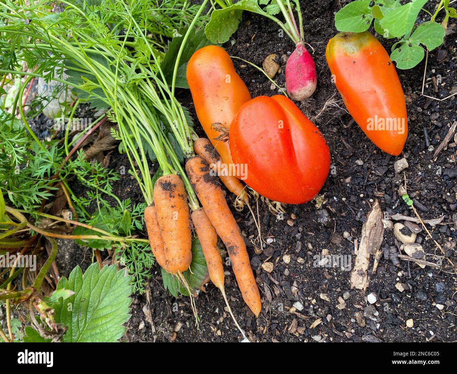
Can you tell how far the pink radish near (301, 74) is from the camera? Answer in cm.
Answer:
33cm
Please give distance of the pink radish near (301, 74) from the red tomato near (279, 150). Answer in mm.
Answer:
67mm
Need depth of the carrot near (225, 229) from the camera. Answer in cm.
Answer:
36cm
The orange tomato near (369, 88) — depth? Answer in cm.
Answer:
31cm
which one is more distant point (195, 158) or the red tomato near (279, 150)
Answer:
point (195, 158)
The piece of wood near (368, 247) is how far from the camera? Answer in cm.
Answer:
32cm
